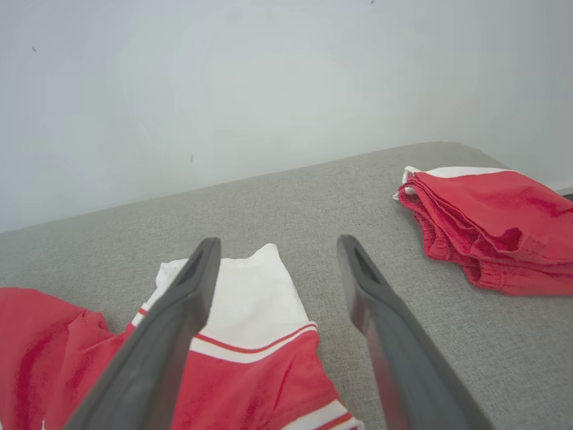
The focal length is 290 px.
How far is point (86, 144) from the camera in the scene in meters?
0.583

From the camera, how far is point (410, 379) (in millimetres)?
59

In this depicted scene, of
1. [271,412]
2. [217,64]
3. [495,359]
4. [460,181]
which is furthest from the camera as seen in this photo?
[217,64]

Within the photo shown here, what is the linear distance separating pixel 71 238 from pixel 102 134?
0.267m

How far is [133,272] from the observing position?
12.25 inches

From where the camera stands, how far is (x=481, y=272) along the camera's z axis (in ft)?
0.735

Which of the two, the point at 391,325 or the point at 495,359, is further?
the point at 495,359

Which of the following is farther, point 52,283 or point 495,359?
point 52,283

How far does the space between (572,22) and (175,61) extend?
74.2 centimetres

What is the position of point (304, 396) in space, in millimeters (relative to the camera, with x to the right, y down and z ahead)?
(10, 94, 145)

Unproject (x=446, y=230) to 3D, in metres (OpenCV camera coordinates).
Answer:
(0.138, 0.013, 0.246)

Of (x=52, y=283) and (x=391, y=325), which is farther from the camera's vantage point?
(x=52, y=283)

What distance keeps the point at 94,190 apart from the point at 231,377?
2.000 feet

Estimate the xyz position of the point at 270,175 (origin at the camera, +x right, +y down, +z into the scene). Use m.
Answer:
(-0.025, -0.064, 0.477)

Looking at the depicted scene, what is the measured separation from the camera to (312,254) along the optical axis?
0.951 feet

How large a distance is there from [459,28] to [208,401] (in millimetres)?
683

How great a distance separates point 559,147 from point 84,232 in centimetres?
98.3

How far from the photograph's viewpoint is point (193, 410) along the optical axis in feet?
0.535

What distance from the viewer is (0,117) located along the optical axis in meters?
0.543

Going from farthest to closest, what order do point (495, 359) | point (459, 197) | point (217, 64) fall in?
point (217, 64) > point (459, 197) > point (495, 359)

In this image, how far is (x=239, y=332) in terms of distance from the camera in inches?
8.53

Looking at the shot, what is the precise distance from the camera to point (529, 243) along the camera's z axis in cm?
19.6

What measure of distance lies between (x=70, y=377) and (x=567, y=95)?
93.3cm
